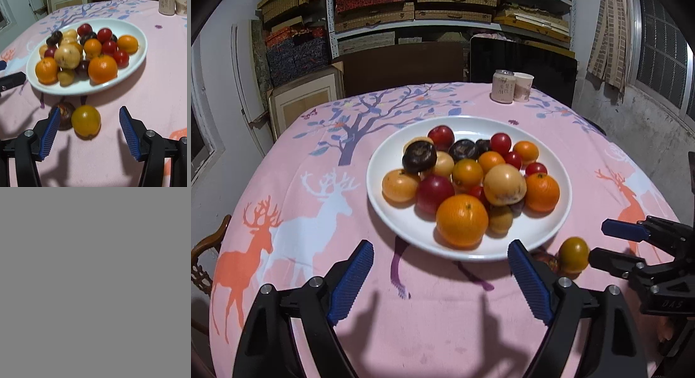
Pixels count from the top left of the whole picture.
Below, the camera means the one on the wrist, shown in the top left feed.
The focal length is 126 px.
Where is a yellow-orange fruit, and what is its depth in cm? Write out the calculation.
Position in the image: (85, 121)
Edges: (73, 128), (100, 115)
Span in pixels = sqrt((100 - 73)**2 + (128 - 115)**2) = 30 px
True span ~ 3.6 cm
Depth = focal length * true span / span in pixels = 126 * 3.6 / 30 = 15.1 cm
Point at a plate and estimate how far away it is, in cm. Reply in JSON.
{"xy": [134, 68], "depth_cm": 16.9}
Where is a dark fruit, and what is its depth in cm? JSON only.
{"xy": [64, 117], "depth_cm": 16.1}
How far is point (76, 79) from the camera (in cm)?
22.1
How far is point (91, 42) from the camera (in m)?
0.236
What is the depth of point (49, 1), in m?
1.393
